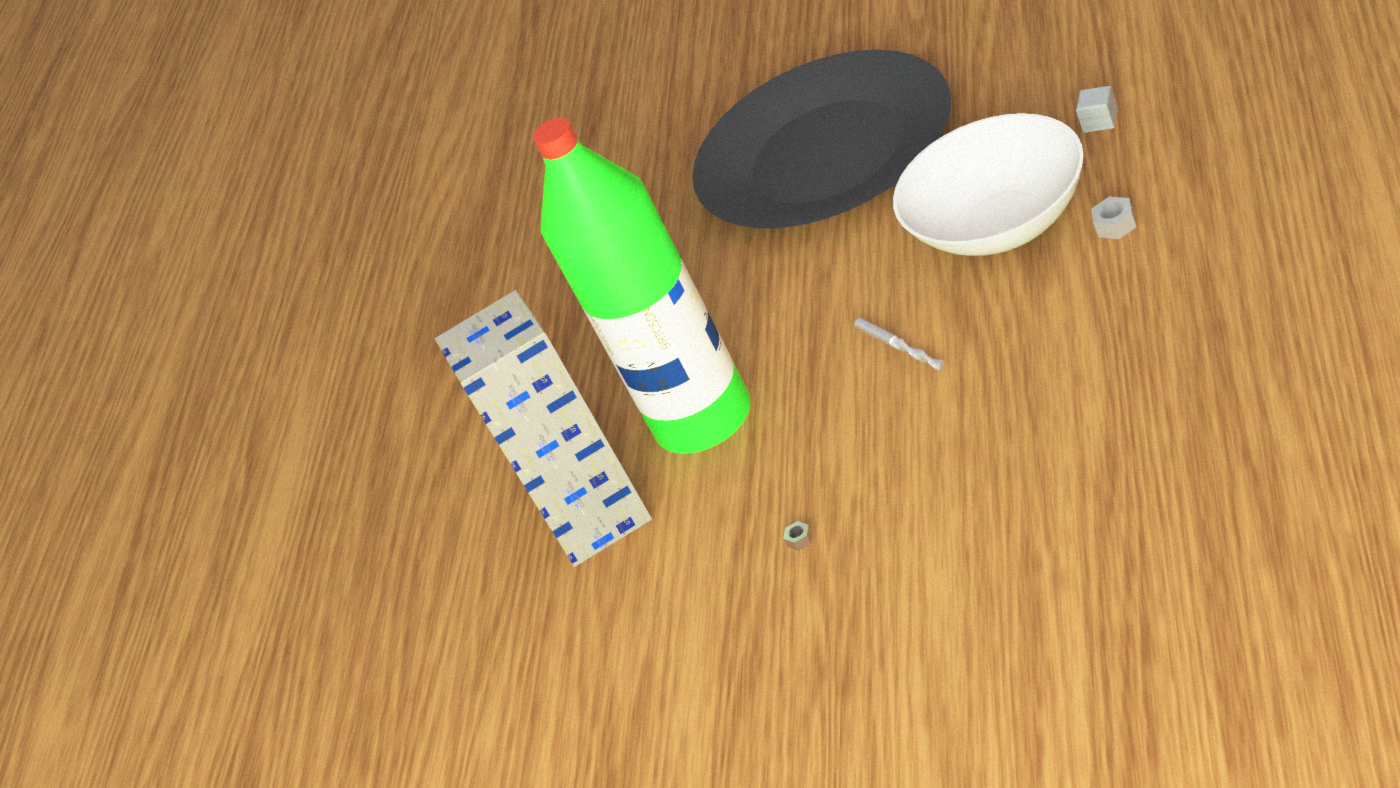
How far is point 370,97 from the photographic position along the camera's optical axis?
248.7 centimetres

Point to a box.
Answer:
(543,427)

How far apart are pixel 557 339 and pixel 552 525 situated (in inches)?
11.90

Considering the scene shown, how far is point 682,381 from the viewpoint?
1.799m

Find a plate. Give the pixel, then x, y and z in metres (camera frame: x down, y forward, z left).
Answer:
(821, 138), at (-0.239, 2.096, -0.114)

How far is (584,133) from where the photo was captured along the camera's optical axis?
226.6 cm

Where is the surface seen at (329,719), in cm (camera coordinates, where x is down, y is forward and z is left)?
(25.9, 178.4, 29.5)

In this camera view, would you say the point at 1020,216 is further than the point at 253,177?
No

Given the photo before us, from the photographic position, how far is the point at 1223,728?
1.456m

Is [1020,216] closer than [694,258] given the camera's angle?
Yes

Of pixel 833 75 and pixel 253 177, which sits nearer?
pixel 833 75

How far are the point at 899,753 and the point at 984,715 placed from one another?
2.52 inches

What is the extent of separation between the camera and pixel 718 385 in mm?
1821

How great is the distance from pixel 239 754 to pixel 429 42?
1.006 m

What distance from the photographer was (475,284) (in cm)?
214.6

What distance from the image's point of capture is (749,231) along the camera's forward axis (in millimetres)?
2041

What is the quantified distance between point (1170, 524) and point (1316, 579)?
12.1 cm

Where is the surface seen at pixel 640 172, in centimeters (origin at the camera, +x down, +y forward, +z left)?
(-21.5, 217.7, 5.8)

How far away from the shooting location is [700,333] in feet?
5.881
